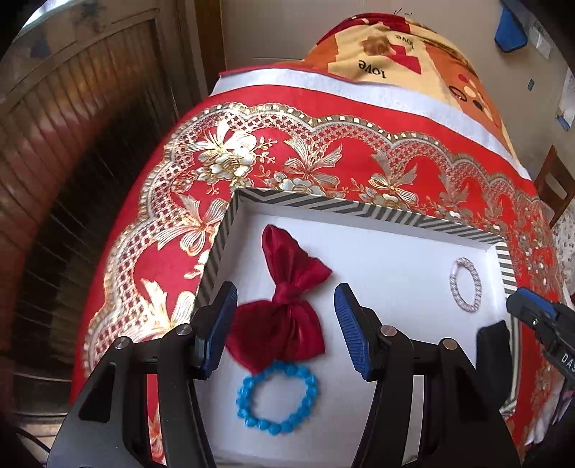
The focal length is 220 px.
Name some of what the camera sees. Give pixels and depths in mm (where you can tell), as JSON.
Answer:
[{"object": "blue bead bracelet", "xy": [277, 403]}, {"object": "wooden chair", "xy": [553, 187]}, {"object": "braided grey-pink bracelet", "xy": [465, 284]}, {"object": "dark red bow", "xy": [288, 299], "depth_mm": 157}]

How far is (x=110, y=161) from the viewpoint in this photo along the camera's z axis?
289mm

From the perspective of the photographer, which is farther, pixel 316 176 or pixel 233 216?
pixel 316 176

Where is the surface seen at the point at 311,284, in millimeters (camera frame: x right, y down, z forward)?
(21, 38, 170)

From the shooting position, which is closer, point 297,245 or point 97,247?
point 297,245

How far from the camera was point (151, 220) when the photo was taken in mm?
211

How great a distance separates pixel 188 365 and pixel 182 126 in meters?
0.317

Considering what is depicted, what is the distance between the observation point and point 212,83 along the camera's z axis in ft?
1.669

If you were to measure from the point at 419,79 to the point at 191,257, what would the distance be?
0.447 meters

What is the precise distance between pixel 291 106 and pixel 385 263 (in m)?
0.231

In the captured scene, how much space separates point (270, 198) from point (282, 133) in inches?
4.59

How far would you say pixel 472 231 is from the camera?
0.608 ft

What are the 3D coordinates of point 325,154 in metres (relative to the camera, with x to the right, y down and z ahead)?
(0.049, -0.099, 0.252)

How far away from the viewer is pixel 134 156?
1.147 ft

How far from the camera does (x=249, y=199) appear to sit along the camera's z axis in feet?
0.651

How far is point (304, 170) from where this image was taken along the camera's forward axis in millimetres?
251

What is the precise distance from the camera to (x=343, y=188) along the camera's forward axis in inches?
9.56

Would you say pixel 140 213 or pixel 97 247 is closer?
pixel 140 213
